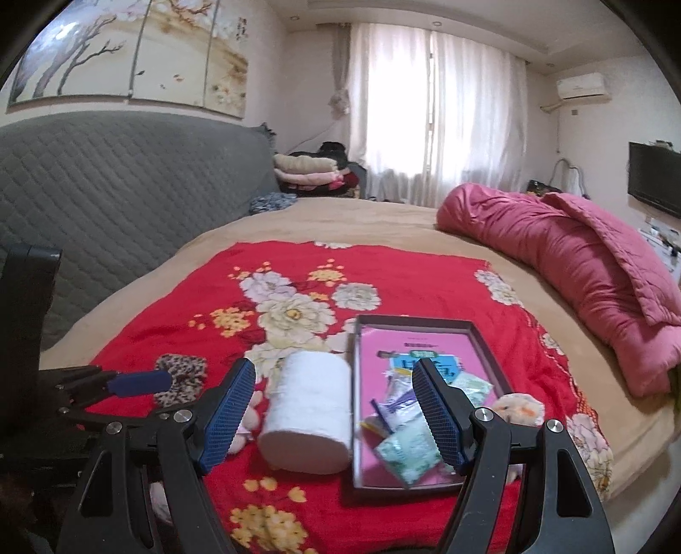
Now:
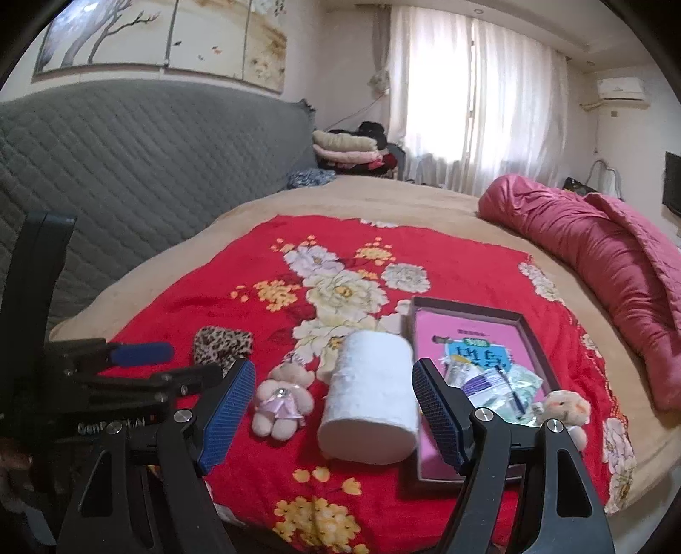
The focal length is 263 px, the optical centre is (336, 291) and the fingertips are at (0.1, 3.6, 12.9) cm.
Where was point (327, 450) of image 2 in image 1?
[271, 461]
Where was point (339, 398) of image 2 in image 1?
[273, 413]
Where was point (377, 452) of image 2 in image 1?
[316, 462]
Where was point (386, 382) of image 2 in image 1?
[316, 398]
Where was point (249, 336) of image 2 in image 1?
[203, 361]
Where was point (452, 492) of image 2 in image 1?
[394, 499]
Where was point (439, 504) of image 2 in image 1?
[379, 510]
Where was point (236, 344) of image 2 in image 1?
[191, 369]
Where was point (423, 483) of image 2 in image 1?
[362, 491]
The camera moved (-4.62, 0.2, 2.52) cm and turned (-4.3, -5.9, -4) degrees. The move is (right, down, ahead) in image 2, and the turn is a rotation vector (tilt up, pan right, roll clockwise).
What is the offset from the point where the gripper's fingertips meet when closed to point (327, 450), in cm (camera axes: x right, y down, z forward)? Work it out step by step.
Match in image 1: (271, 461)
Lens distortion: too large to triangulate
Depth ~ 22.2 cm
Right of the camera ~ -0.9 cm
Down from the camera ~ 15.3 cm
Offset = (right, down, depth) - fingertips = (-0.9, 15.3, 22.2) - (0.1, 3.6, 12.9) = (-1.0, 11.7, 9.3) cm
Is that point where the fingertips would close? no
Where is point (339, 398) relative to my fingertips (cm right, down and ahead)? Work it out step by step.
Match in image 1: (273, 413)
Lens distortion: too large to triangulate
Depth ~ 21.5 cm
Right of the camera ~ 0.3 cm
Down from the camera ~ 9.2 cm
Offset = (right, down, depth) - fingertips = (0.3, 9.2, 21.5) - (0.1, 3.6, 12.9) = (0.2, 5.6, 8.6) cm
Is that point where the fingertips would close? no
